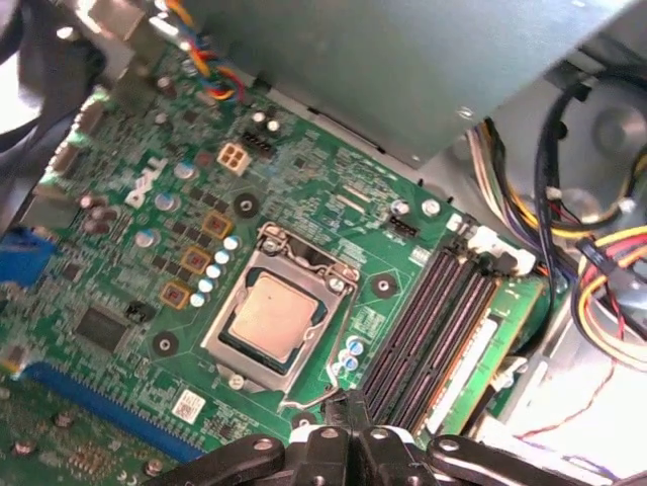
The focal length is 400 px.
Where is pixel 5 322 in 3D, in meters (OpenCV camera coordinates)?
(-0.148, 0.035, 0.184)

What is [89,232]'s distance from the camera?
0.607 feet

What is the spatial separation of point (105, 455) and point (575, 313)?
200 millimetres

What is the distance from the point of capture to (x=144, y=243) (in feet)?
0.59

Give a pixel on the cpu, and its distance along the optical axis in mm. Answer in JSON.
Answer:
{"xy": [271, 317], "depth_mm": 182}

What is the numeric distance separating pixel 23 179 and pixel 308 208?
0.363 feet

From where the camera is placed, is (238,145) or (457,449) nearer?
(457,449)

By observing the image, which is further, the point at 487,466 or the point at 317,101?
the point at 317,101

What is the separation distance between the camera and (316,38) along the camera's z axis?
0.439 ft

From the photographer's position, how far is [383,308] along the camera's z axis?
0.19m

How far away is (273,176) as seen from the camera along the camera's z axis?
0.625ft

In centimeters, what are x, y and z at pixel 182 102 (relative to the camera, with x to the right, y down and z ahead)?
(-6.7, -6.9, 18.9)

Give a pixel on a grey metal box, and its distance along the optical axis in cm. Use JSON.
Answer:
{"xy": [404, 61], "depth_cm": 11.8}

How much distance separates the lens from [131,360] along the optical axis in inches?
7.33

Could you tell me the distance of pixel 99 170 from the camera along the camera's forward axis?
7.36 inches

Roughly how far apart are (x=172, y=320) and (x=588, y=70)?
0.24 m

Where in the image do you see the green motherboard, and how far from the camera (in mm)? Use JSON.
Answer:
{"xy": [122, 274], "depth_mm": 187}

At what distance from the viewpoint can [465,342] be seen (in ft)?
0.60

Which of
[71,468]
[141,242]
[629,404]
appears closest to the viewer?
[71,468]
